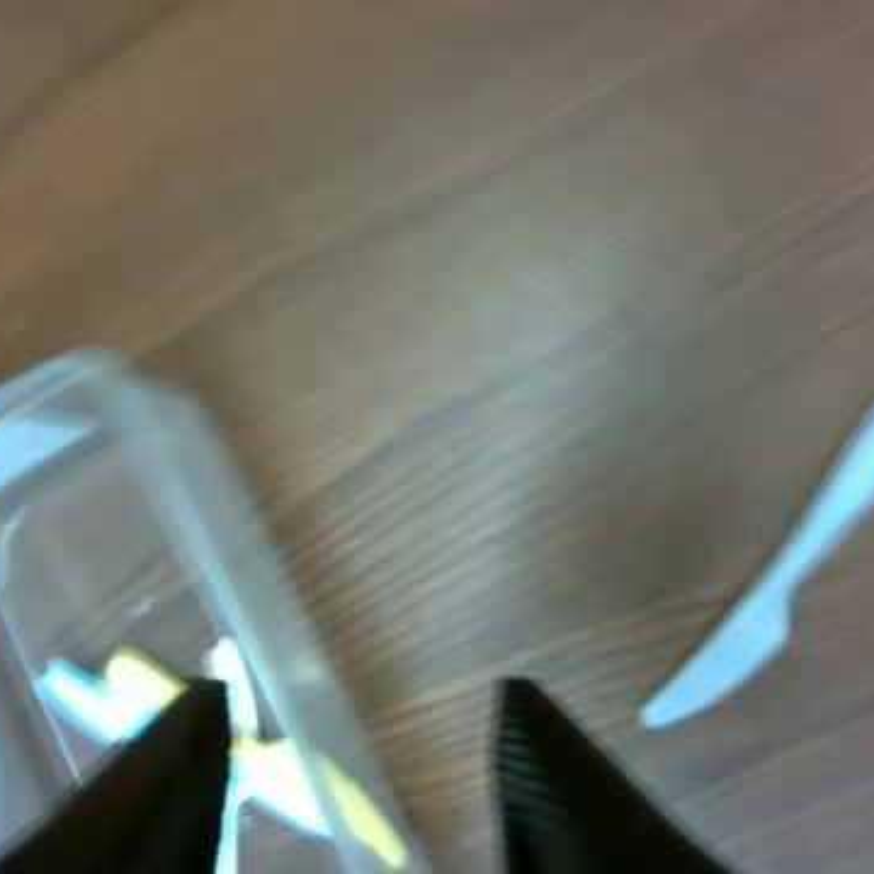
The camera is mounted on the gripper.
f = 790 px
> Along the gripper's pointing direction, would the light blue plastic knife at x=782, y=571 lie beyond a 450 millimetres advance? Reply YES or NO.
NO
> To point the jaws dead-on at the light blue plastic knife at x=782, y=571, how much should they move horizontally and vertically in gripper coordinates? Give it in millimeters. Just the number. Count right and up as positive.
(185, -122)
